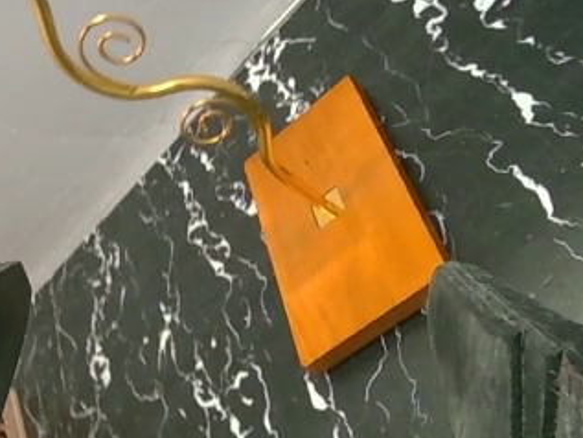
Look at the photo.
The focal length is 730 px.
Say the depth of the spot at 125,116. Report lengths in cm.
About 76.8 centimeters
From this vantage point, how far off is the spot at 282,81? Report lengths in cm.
About 68.0 centimeters
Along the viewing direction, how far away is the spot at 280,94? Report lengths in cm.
About 67.4 centimeters
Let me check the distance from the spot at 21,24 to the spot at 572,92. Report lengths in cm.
About 49.8 centimeters
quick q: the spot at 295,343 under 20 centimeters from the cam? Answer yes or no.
No
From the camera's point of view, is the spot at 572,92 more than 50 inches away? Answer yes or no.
No
